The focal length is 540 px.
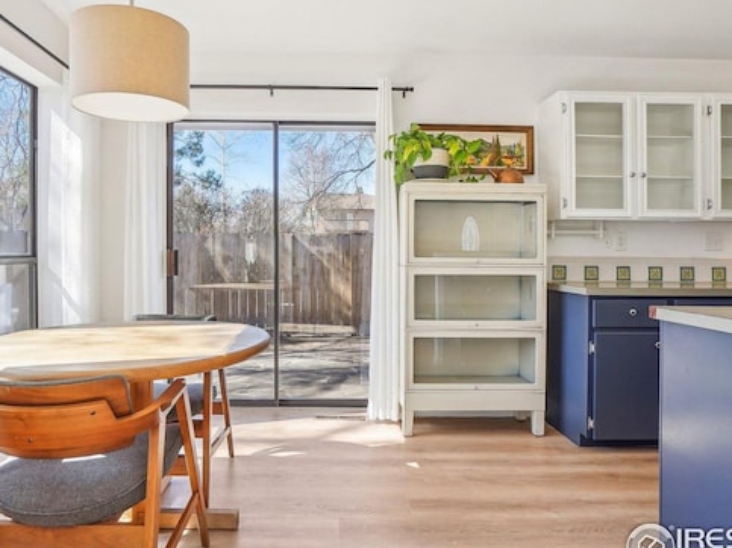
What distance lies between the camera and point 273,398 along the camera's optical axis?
3690 mm

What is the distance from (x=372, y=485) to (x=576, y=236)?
7.17 feet

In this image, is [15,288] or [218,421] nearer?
[15,288]

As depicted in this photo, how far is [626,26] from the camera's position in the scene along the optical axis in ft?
10.6

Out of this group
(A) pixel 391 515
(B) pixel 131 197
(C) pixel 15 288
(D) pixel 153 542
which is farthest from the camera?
(B) pixel 131 197

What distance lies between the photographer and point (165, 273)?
348 cm

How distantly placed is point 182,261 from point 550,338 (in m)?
2.47

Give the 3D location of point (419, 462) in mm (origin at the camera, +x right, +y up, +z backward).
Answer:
(264, -961, -2754)

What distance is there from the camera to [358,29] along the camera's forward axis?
3185 mm

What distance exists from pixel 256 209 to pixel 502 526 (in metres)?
2.46

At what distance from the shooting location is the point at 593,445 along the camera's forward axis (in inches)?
121

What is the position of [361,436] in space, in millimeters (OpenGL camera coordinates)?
(-32, -947, -3118)

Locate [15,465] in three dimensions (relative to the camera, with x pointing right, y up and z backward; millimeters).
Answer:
(-967, -529, -1412)

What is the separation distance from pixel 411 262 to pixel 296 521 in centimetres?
166

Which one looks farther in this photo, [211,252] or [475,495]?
[211,252]

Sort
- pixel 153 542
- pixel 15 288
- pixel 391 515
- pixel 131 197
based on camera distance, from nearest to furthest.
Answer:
pixel 153 542 < pixel 391 515 < pixel 15 288 < pixel 131 197

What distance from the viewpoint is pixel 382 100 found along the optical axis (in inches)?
135

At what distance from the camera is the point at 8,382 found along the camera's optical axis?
124cm

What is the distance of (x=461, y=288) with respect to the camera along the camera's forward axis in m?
3.37

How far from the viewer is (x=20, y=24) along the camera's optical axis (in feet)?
8.40

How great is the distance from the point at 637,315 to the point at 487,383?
90cm

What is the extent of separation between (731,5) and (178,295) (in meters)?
3.65
